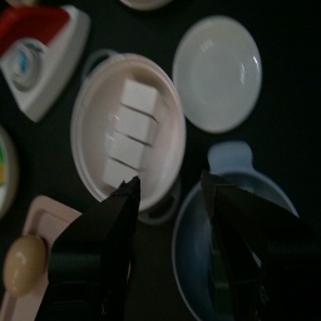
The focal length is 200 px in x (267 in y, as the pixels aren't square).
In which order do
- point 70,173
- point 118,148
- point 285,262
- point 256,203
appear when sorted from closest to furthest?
point 285,262 < point 256,203 < point 118,148 < point 70,173

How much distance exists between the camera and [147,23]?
27.5 centimetres

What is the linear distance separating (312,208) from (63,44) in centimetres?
35.5

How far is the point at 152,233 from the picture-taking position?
25.5 centimetres

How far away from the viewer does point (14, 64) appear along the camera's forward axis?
265 millimetres

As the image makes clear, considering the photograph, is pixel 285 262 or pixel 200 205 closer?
pixel 285 262

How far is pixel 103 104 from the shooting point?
24.0 centimetres

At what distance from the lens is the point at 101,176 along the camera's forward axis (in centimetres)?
23.1

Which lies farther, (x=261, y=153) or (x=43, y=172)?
(x=43, y=172)

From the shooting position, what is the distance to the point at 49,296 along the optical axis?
71 mm

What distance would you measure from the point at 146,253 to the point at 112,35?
233 mm

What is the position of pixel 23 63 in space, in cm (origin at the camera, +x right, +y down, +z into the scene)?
(-18.6, -9.7, 26.3)

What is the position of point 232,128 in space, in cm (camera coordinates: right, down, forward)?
(8.7, -2.9, 24.2)

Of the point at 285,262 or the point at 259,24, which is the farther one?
the point at 259,24

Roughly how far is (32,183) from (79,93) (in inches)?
4.89

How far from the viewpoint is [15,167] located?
0.28 meters

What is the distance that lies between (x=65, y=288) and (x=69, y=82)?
10.52 inches

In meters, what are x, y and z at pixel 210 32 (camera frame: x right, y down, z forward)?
(0.062, -0.122, 0.249)

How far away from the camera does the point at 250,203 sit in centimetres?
9.7

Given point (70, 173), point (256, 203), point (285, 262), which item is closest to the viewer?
point (285, 262)

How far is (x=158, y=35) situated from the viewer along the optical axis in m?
0.27

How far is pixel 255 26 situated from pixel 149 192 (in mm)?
204
